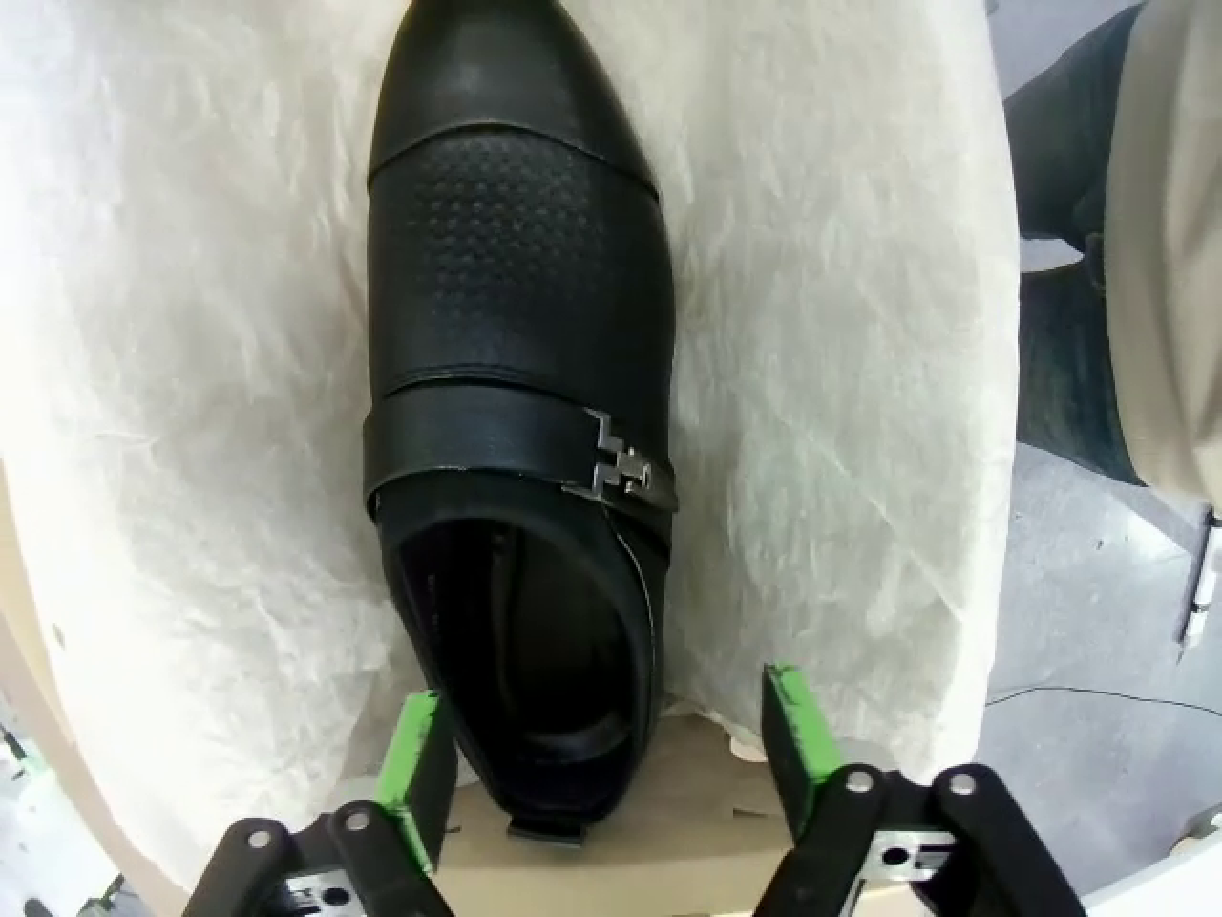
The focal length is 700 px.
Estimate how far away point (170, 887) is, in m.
0.387
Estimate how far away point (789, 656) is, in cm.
19.6
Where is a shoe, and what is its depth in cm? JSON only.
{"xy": [516, 383], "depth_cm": 17.3}
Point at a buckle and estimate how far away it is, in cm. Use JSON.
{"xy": [621, 463], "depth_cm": 18.0}
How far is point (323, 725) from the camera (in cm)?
19.4
